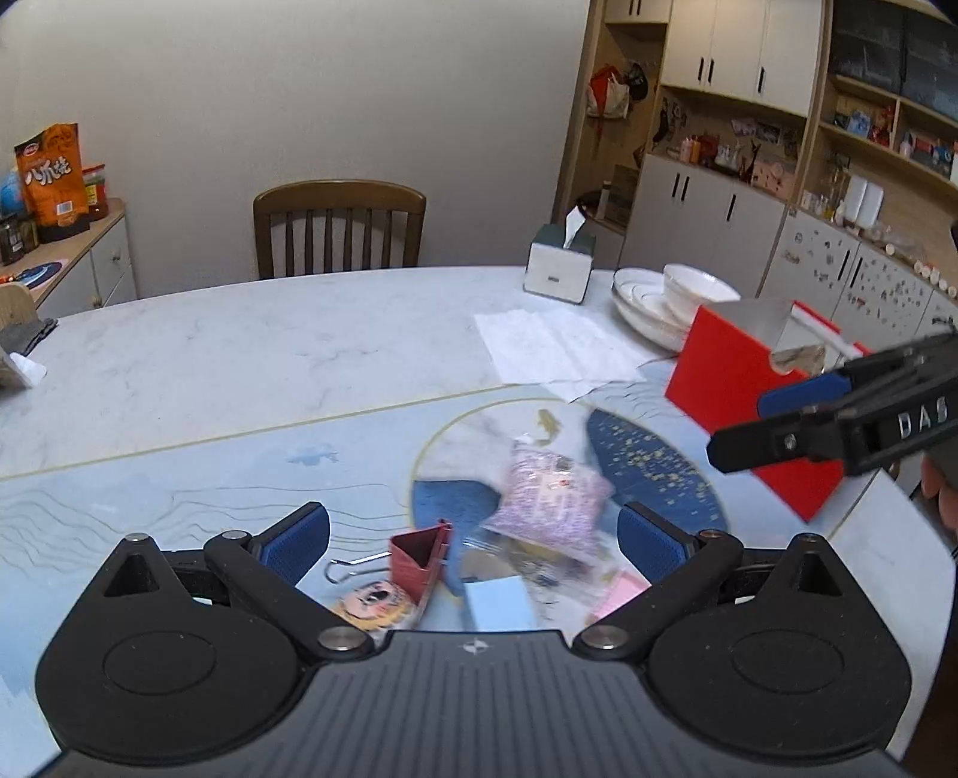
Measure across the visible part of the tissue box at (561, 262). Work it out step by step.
Physical size: about 8.6 cm
Edge pixels: (529, 255), (591, 269)
Size in the image = sqrt((591 - 529)^2 + (269 - 255)^2) = 64 px
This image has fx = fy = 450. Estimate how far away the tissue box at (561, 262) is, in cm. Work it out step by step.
Depth = focal length * physical size / size in the image = 450 * 8.6 / 64 = 60.5 cm
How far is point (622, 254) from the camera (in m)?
2.678
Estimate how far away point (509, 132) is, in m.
1.169
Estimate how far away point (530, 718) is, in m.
0.043
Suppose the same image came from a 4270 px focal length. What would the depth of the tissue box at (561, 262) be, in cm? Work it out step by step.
Depth = focal length * physical size / size in the image = 4270 * 8.6 / 64 = 573.8 cm
